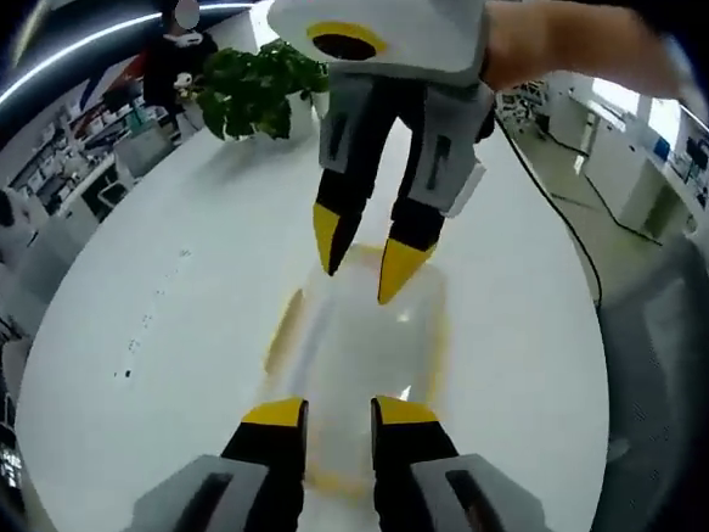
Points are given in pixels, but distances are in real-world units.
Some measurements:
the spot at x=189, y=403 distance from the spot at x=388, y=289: 0.251 metres
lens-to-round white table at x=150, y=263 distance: 0.376 metres
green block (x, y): not found
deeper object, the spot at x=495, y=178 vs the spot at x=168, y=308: the spot at x=495, y=178
